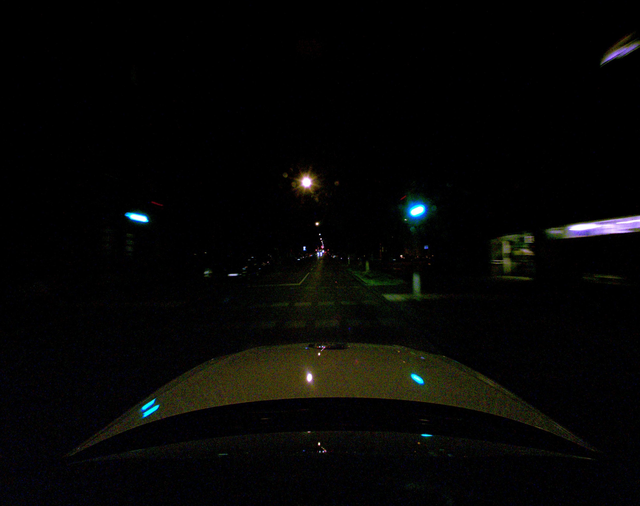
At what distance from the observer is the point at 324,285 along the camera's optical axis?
1123 cm

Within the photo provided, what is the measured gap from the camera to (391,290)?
9120 millimetres

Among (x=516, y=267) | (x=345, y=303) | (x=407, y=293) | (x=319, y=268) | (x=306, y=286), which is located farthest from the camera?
(x=319, y=268)

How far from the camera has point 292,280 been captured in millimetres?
14195

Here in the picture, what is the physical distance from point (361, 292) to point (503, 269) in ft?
32.6

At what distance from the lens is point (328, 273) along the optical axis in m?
18.5

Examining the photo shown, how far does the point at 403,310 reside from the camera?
241 inches

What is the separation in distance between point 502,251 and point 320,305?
1240 centimetres

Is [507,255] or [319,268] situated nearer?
[507,255]

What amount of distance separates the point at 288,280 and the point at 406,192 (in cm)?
869

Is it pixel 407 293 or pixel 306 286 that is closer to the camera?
pixel 407 293

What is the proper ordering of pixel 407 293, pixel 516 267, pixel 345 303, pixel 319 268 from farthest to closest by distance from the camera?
pixel 319 268 > pixel 516 267 > pixel 407 293 > pixel 345 303

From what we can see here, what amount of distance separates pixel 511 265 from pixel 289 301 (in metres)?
14.2

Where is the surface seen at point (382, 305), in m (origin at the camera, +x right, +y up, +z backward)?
(1.65, -1.52, -6.84)

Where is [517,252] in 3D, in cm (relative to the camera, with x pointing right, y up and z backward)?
(1187, -7, -1470)

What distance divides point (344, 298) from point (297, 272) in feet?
39.9

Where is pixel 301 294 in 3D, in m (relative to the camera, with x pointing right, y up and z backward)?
(-0.90, -1.60, -9.17)

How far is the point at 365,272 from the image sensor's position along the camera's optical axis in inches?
650

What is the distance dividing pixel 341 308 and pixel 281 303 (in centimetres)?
197

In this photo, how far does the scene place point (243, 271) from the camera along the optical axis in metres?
14.5

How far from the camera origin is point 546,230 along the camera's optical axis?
10.6 m

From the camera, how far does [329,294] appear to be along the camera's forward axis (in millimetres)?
8891

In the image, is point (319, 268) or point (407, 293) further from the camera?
point (319, 268)
